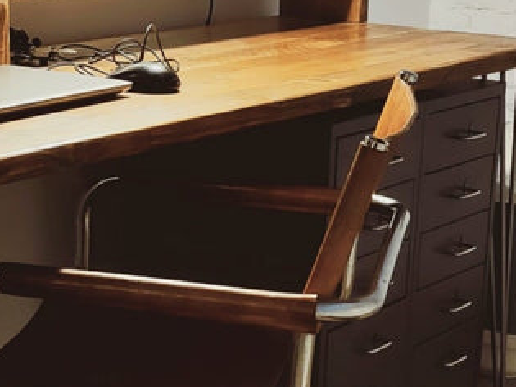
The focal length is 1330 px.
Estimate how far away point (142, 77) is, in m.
1.943
